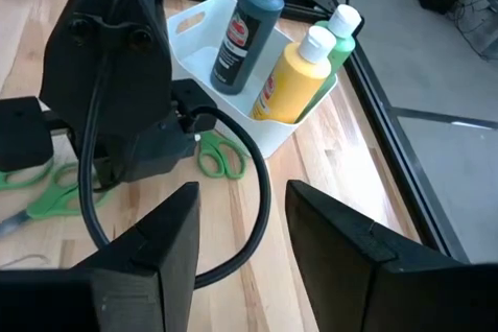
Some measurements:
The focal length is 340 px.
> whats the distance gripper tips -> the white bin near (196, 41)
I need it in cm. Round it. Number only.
40
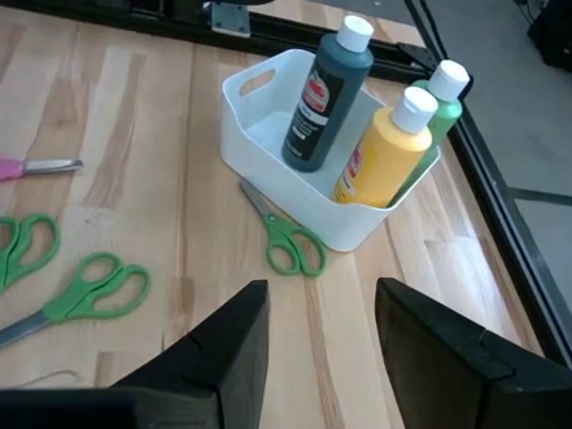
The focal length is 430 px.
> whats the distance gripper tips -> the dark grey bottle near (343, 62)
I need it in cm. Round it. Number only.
30
